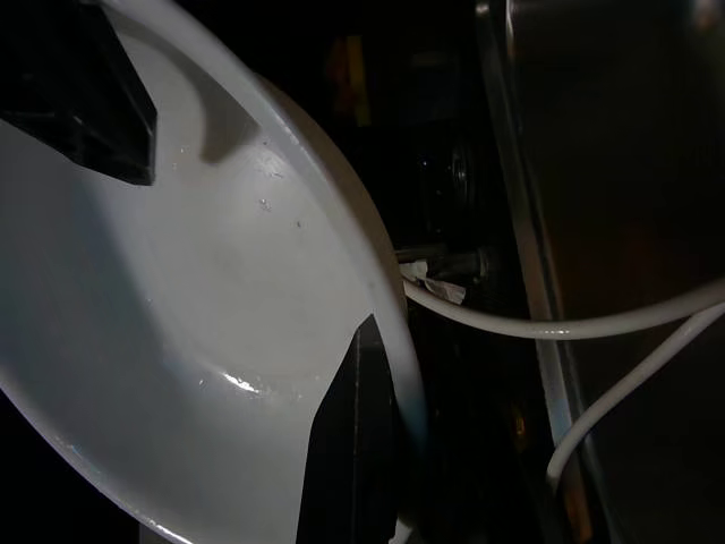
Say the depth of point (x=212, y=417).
Somewhere near 15.0 centimeters.
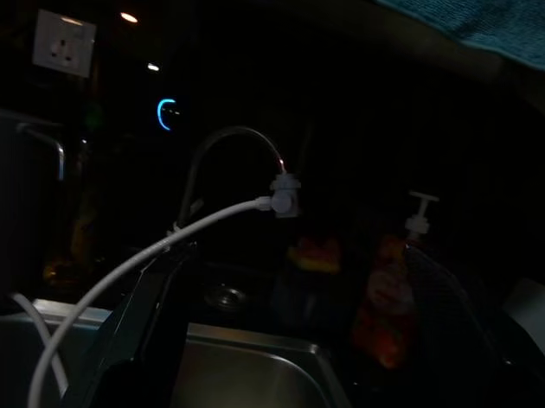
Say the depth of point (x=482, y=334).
Somewhere near 7.0 centimeters.
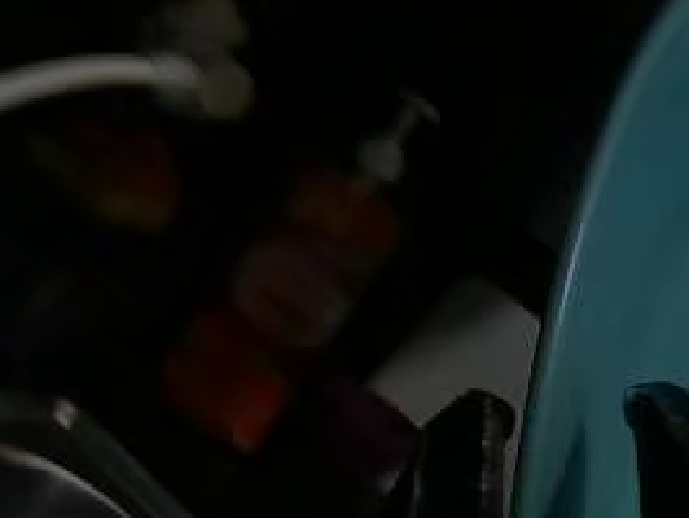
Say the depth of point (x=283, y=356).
Somewhere near 70.6 centimeters.
